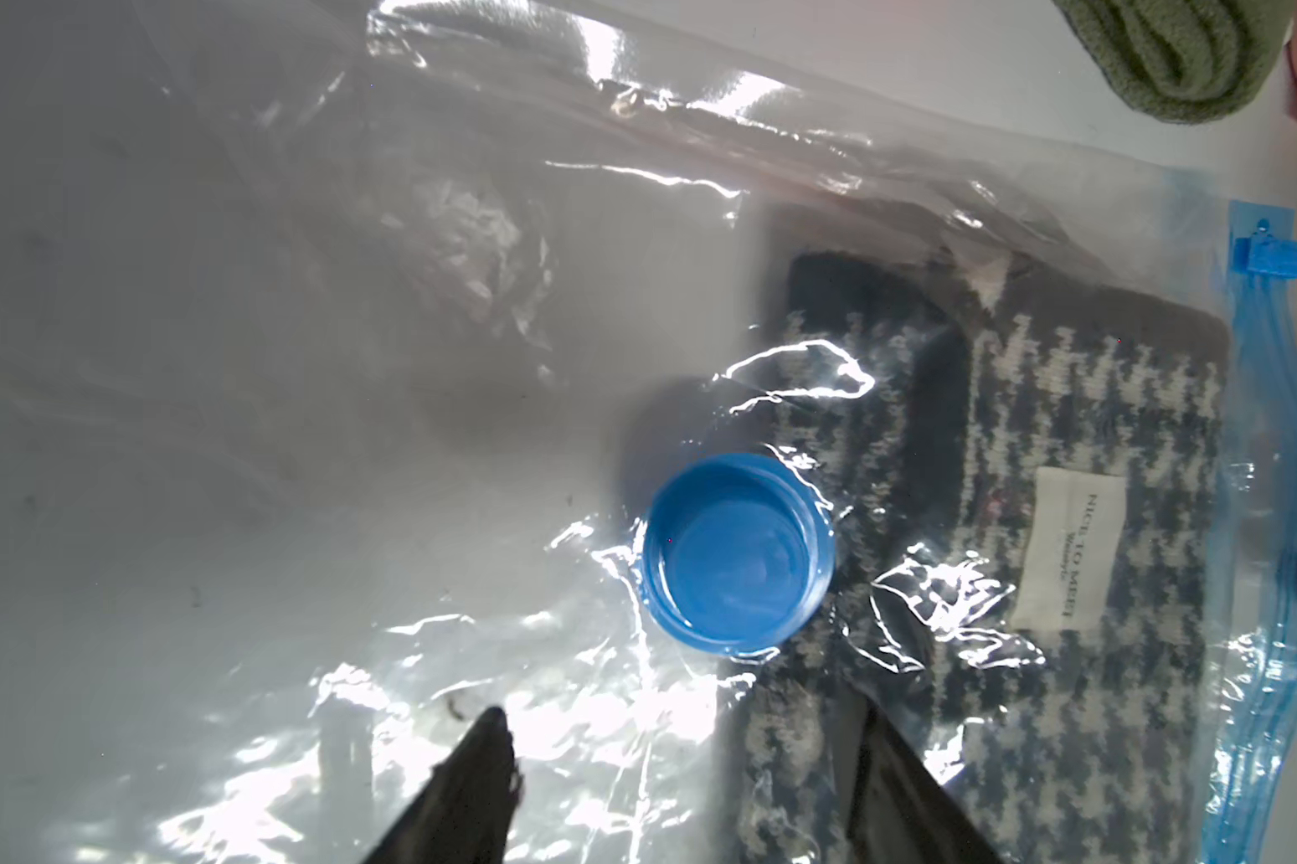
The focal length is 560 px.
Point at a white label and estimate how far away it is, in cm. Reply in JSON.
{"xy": [1078, 522], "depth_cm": 17.7}
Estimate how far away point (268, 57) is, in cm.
12.2
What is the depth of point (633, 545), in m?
0.160
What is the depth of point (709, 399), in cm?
16.6
